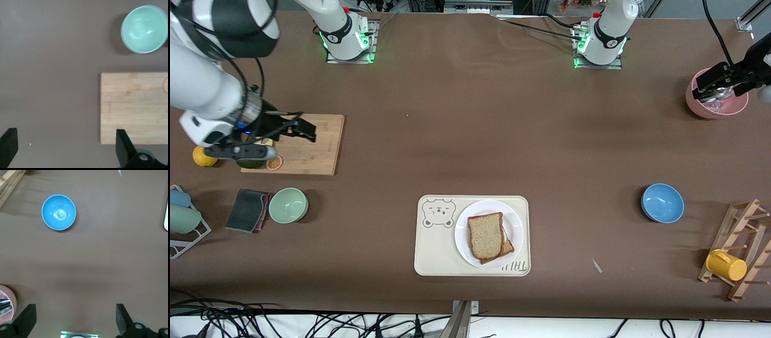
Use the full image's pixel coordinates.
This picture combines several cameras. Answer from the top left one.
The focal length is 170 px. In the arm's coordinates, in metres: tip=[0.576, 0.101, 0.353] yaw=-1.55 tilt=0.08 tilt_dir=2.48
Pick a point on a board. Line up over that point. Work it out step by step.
Board: at (139, 106)
Going straight down, the gripper lands at: (80, 71)
Error right in the picture ≈ 0.181 m
Error up in the picture ≈ -0.112 m
Picture right, in the arm's axes = (cos(yaw), sin(yaw)) = (cos(-1.55), sin(-1.55)) = (0.021, -1.000)
Picture up, in the arm's axes = (-sin(yaw), cos(yaw)) = (1.000, 0.021)
Move = error right × picture right + error up × picture up = 0.181 × (0.021, -1.000) + (-0.112) × (1.000, 0.021) = (-0.108, -0.183) m
New position = tip + move = (0.576, 0.101) + (-0.108, -0.183) = (0.468, -0.082) m
Length of the move = √((-0.108)² + (-0.183)²) = 0.212 m
Lined up already (within 0.02 m)? 0.212 ≥ 0.02, so no
